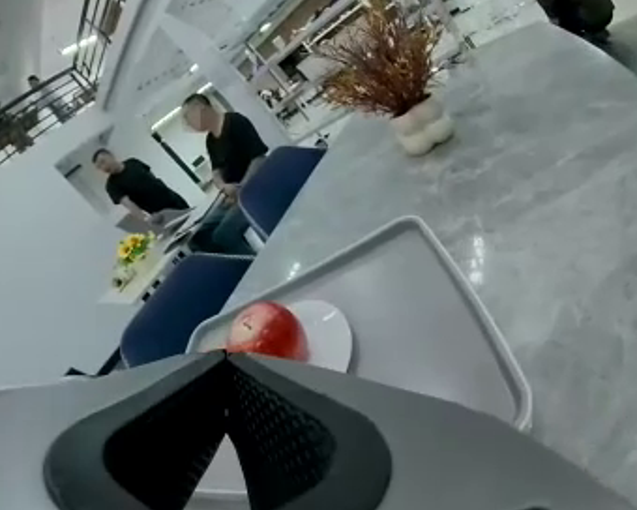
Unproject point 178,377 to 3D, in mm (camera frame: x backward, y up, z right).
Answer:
(-81, -41, -42)

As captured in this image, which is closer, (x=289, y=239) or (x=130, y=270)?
(x=289, y=239)

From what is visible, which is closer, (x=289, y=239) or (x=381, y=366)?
(x=381, y=366)

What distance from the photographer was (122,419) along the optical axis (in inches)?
2.22

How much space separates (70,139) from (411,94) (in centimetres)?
467.6

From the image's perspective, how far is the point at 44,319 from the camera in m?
1.676

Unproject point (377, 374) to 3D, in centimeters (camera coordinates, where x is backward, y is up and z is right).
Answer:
(-26.1, -10.7, 5.6)

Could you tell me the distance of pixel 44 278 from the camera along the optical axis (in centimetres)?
172.6

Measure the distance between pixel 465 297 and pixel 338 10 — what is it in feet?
8.144

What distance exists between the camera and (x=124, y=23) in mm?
2016

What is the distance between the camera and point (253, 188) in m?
0.761

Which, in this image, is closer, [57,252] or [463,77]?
[463,77]

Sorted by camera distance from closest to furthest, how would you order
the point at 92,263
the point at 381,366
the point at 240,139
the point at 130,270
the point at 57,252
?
the point at 381,366 → the point at 130,270 → the point at 240,139 → the point at 57,252 → the point at 92,263

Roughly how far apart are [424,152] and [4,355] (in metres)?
2.940

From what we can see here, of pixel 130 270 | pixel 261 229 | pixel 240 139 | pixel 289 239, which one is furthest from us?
pixel 240 139

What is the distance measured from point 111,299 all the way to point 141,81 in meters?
3.947

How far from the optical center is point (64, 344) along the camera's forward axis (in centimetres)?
179.9

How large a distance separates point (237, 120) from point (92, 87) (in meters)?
4.107

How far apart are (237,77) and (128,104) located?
265.5cm

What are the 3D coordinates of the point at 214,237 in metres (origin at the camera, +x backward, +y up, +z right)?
(-1.577, 0.097, -0.600)

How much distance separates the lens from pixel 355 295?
0.343 meters

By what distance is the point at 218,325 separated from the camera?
44.1cm

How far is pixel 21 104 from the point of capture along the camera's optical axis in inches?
106.09
